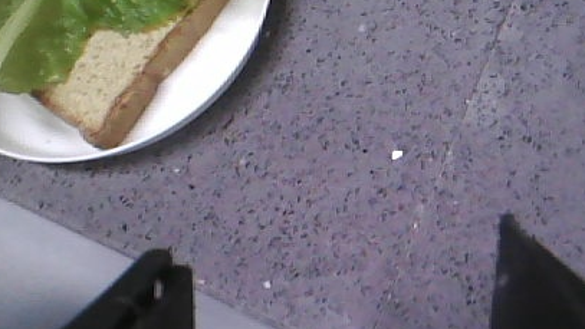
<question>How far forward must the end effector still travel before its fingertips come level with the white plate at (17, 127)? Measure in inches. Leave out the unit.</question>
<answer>8.8</answer>
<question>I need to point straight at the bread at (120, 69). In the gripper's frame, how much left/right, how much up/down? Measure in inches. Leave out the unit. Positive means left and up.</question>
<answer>(4.0, -1.2)</answer>
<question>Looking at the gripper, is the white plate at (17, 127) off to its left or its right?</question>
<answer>left</answer>
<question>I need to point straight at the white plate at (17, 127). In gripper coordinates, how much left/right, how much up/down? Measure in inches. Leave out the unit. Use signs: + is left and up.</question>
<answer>(6.1, -2.5)</answer>
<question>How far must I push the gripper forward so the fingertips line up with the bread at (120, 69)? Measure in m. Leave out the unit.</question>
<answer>0.218</answer>
